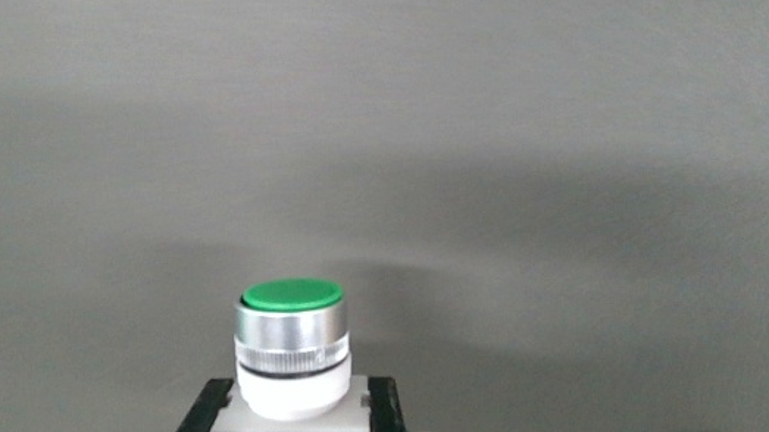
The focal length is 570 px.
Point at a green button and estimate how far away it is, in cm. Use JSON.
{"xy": [281, 294], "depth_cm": 13.9}
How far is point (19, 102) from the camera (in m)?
0.202
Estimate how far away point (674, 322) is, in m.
0.197
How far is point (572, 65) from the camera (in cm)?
17.9
